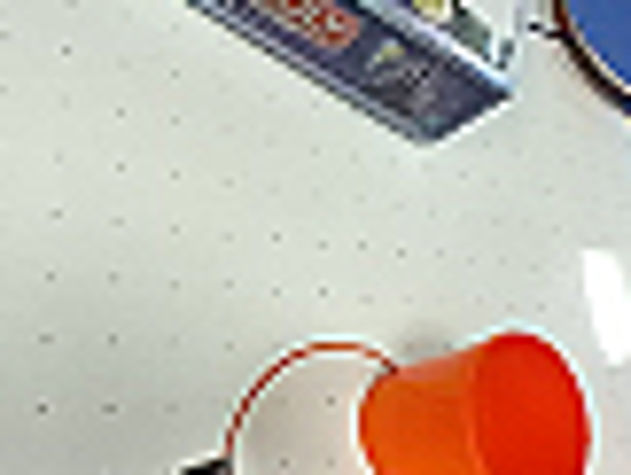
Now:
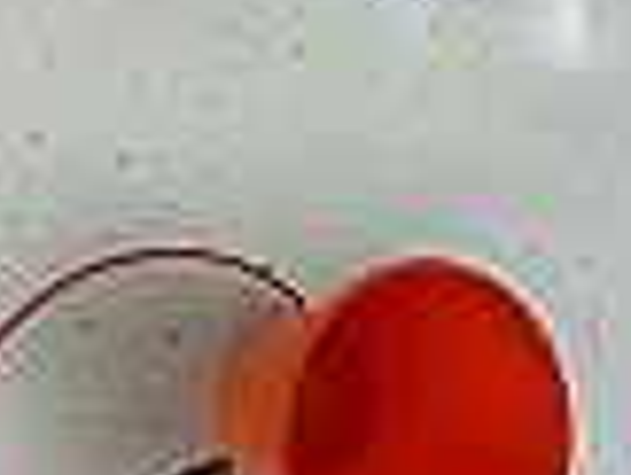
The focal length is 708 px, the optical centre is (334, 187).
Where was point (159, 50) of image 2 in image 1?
[282, 217]
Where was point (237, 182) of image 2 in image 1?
[341, 295]
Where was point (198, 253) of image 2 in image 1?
[333, 344]
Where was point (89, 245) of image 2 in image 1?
[271, 353]
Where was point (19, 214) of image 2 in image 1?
[230, 340]
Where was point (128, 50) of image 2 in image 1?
[266, 220]
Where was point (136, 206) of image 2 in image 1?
[291, 322]
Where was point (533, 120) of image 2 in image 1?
[494, 220]
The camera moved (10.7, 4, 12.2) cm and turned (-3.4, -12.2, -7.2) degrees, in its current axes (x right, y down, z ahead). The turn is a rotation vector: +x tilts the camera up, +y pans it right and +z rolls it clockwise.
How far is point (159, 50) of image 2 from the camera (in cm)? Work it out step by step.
Match in image 1: (282, 217)
Lens distortion: small
Without the rotation = (282, 217) rotated by (3.4, 12.2, 7.2) degrees = (432, 178)
Disparity in x = 432 − 159 = 273 px
Pixels from centre = 432 − 334 = 98 px
Depth = (focal length × move right − pixels from centre × move ahead) / disparity = (708 × 10.7 − 98 × 12.2) / 273 = (7575.6 − 1195.6) / 273 = 6380 / 273 = 23.4 cm
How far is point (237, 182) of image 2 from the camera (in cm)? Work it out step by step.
Match in image 1: (341, 295)
Lens distortion: small
Without the rotation = (341, 295) rotated by (3.4, 12.2, 7.2) degrees = (482, 264)
Disparity in x = 482 − 237 = 245 px
Pixels from centre = 482 − 334 = 148 px
Depth = (focal length × move right − pixels from centre × move ahead) / disparity = (708 × 10.7 − 148 × 12.2) / 245 = (7575.6 − 1805.6) / 245 = 5770 / 245 = 23.6 cm
